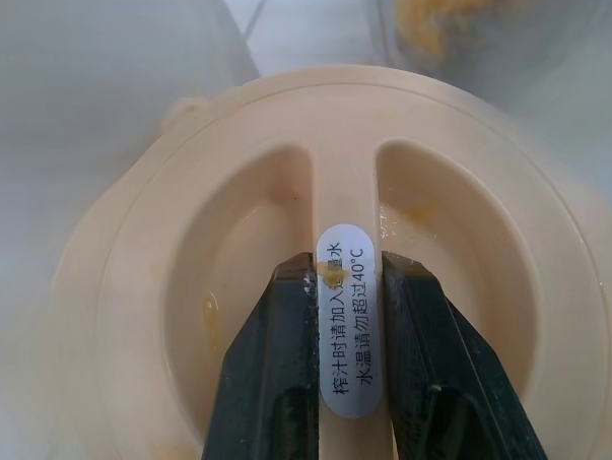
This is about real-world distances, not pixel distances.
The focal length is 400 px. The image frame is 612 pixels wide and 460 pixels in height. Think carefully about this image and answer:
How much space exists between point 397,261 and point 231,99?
0.221 ft

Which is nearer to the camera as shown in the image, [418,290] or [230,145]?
[418,290]

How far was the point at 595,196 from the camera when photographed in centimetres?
10.9

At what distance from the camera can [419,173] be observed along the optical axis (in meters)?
0.116

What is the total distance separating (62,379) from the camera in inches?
3.40

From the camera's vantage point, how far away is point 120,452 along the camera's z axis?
0.084 meters

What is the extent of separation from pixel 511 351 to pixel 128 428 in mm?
90

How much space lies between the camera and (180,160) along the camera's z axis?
108 millimetres

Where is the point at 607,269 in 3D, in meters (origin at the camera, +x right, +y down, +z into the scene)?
(0.077, 0.010, 0.101)

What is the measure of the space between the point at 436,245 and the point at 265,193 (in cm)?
5.4

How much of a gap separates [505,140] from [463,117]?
14 mm

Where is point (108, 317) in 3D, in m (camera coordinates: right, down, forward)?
(-0.046, 0.020, 0.092)

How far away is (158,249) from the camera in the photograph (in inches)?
3.87

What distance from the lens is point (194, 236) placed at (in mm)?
103

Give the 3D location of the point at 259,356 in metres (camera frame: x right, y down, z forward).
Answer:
(-0.008, 0.021, 0.065)

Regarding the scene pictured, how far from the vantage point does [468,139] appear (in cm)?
11.4

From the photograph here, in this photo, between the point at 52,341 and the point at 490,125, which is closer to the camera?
the point at 52,341

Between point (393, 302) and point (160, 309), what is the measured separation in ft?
0.176

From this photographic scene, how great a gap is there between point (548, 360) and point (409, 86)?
83 mm

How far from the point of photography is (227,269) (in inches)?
4.43
